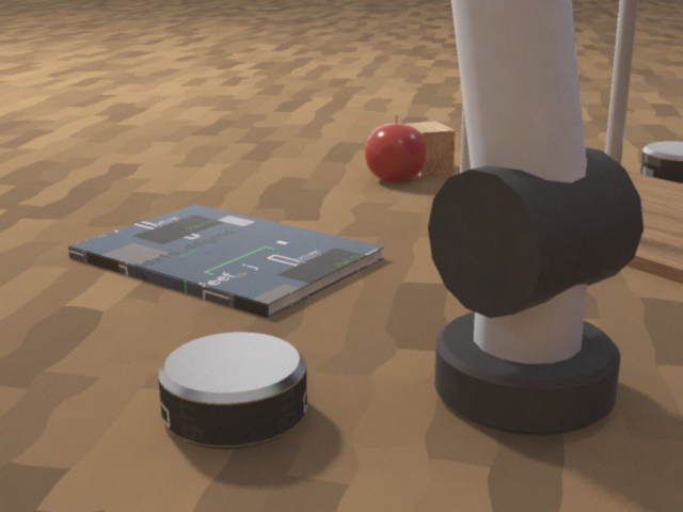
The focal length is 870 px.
camera range to the book at (228, 257) (cm):
74
distance camera to the can at (233, 390) (cm):
47
sensor-to-pixel (3, 47) distance (cm):
235
d(pixel (508, 377), the book at (228, 257)) (cm):
32
pixel (576, 351) camera range (cm):
51
which farther pixel (88, 504) or pixel (599, 339):
pixel (599, 339)
